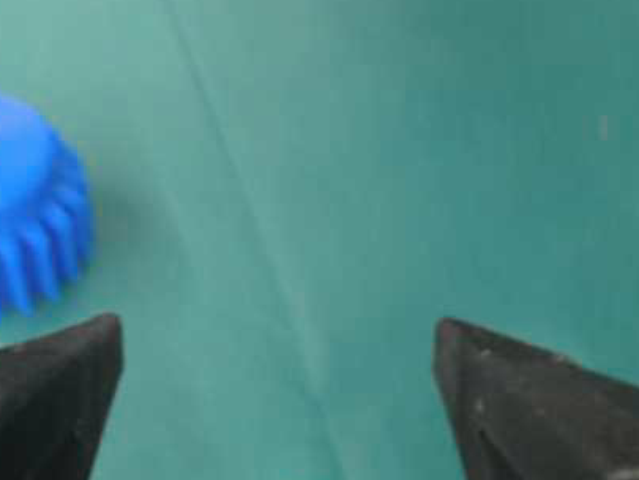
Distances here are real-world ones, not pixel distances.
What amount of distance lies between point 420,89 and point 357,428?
15.3 cm

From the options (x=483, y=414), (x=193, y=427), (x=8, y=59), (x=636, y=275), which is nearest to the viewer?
(x=483, y=414)

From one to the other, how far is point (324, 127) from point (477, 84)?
2.54 inches

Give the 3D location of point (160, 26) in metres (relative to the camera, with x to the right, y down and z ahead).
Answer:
(-0.063, -0.084, 0.409)

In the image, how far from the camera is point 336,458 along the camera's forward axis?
28.4 centimetres

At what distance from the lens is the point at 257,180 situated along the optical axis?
1.165 ft

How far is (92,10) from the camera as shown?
0.413 meters

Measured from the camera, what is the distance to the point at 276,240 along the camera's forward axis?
1.106ft

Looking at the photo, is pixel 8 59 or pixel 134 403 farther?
pixel 8 59

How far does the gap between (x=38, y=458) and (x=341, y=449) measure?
0.176 meters

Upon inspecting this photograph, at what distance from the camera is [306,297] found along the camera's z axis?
0.322 m

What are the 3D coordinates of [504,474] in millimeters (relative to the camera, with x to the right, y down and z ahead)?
(24, 30, 131)

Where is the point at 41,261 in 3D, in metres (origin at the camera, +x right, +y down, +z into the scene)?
(-0.082, 0.006, 0.300)

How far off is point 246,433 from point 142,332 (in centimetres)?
4.8

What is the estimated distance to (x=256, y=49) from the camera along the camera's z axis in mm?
403

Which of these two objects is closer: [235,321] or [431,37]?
[235,321]

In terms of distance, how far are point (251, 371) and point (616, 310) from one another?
0.117 metres

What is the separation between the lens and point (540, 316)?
0.323 meters

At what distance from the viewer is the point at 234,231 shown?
338 millimetres

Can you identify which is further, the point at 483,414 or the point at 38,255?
the point at 38,255

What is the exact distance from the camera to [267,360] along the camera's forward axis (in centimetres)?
30.4

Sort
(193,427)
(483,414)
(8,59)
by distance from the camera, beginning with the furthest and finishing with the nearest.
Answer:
(8,59) > (193,427) > (483,414)

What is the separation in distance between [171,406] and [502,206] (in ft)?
0.447
